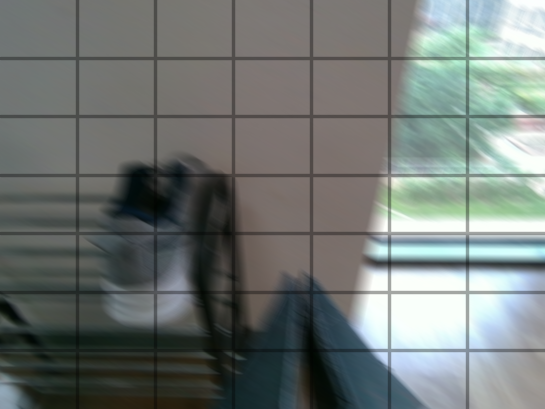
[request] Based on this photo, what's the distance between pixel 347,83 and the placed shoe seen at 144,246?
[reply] About 31.5 cm, straight-line.
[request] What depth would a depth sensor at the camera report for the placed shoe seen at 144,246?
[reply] Close to 28.3 cm.
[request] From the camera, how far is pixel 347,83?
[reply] Maybe 42.9 cm.
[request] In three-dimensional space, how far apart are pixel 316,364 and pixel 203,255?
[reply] Looks like 27.3 cm.
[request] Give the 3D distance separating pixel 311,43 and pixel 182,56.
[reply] 15.7 cm or so.
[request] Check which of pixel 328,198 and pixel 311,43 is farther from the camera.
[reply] Pixel 328,198, it's more distant.
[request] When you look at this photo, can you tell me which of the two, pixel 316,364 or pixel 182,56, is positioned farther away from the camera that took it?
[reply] That would be pixel 182,56.
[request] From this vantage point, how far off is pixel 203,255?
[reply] Looks like 33.9 cm.
